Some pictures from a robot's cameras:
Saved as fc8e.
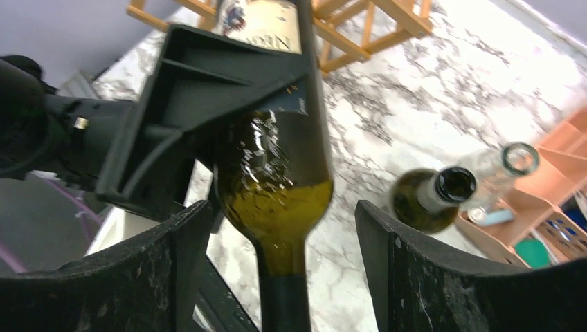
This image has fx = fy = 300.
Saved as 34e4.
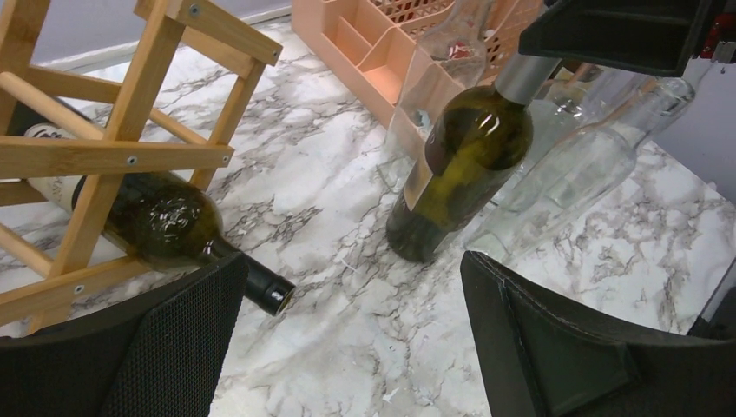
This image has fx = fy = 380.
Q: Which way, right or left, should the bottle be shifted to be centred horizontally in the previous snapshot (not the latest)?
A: left
